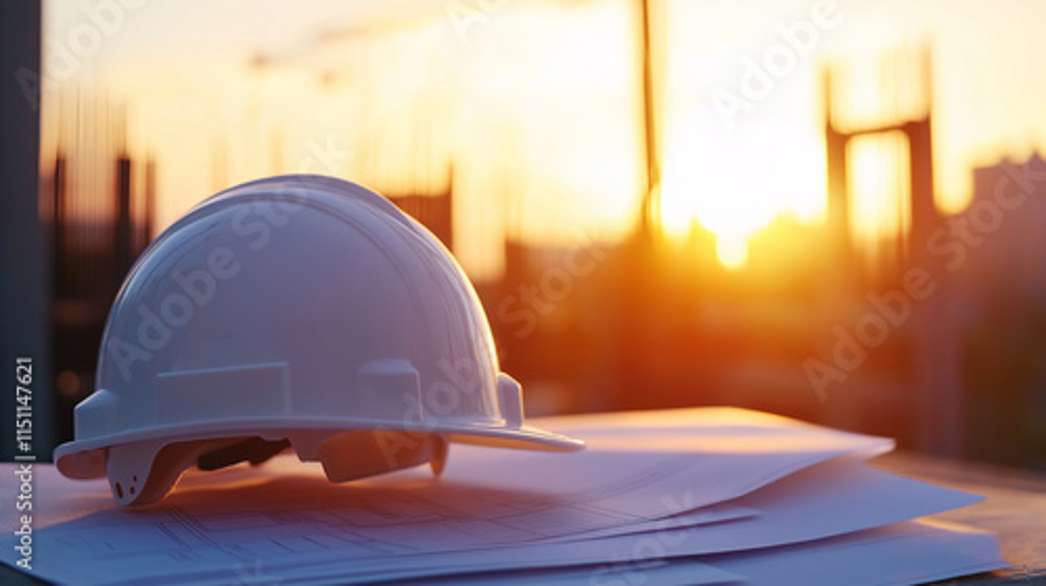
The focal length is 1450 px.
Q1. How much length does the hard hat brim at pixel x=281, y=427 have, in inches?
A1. Around 11.1 in.

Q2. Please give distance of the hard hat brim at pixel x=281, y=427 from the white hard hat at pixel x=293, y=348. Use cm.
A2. Around 4.2 cm.

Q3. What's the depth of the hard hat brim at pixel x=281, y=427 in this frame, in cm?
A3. Around 74.3 cm.

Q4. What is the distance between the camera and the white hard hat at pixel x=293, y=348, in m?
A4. Around 0.756 m.

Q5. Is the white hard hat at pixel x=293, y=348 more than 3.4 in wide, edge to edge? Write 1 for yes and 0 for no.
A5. 1

